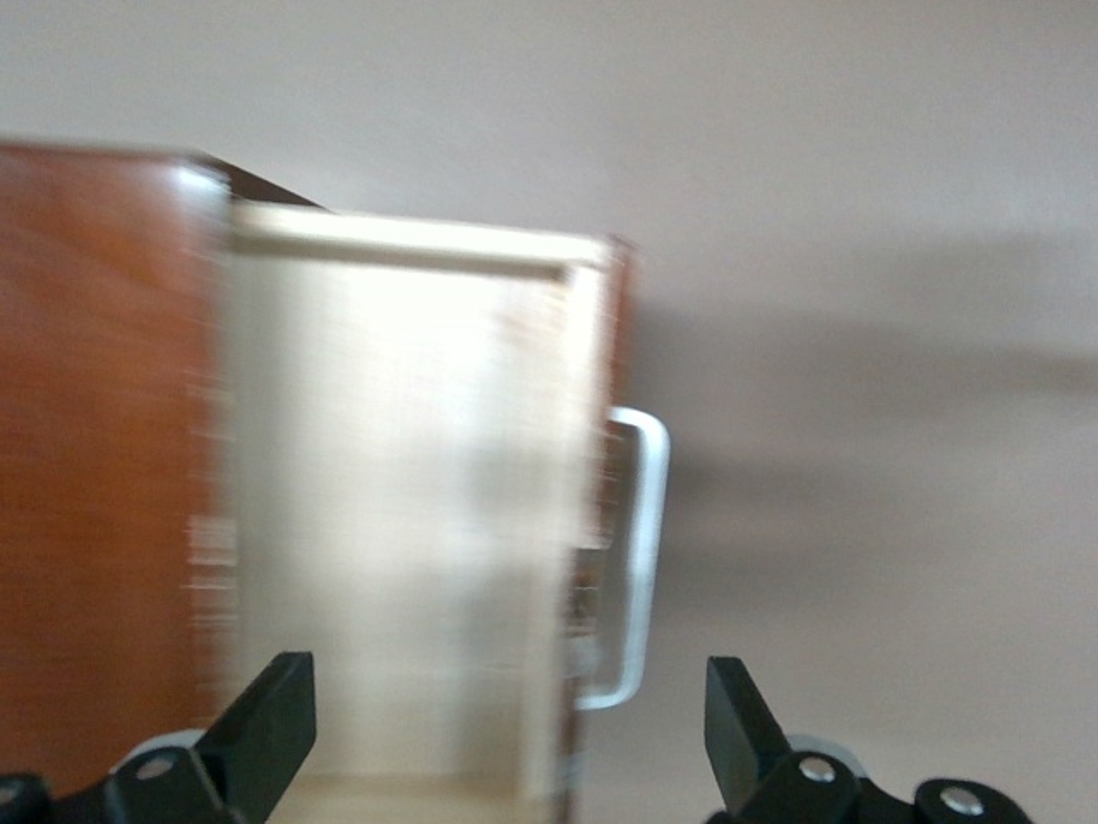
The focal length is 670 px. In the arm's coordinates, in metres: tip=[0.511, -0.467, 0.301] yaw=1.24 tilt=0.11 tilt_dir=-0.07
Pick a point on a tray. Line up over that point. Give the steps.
Tray: pixel (404, 515)
Going straight down, the gripper lands at: (524, 461)
Gap right in the image ≈ -0.066 m
Gap up in the image ≈ -0.028 m
Image right, in the arm's axes = (cos(yaw), sin(yaw)) = (cos(1.24), sin(1.24)) = (0.325, 0.946)
Image up, in the arm's axes = (-sin(yaw), cos(yaw)) = (-0.946, 0.325)
Move = gap right × image right + gap up × image up = -0.066 × (0.325, 0.946) + (-0.028) × (-0.946, 0.325) = (0.005, -0.072) m
Target = tip + move = (0.511, -0.467) + (0.005, -0.072) = (0.516, -0.539) m
Length of the move = √(0.005² + (-0.072)²) = 0.072 m
Already lined up (within 0.02 m)? 0.072 ≥ 0.02, so no
